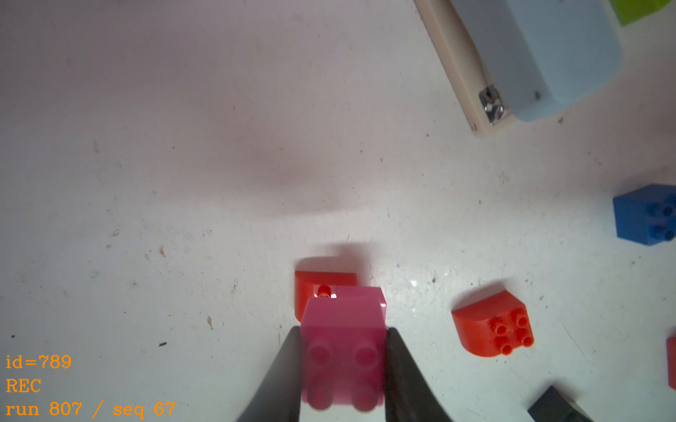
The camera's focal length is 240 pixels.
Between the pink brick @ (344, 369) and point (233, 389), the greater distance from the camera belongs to point (233, 389).
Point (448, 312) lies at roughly 19.1 cm from the camera.
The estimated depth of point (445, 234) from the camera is 17.9 cm.
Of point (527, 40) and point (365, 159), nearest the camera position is point (527, 40).
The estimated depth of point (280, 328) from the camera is 19.0 cm.
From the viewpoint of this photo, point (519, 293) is 18.9 cm away.
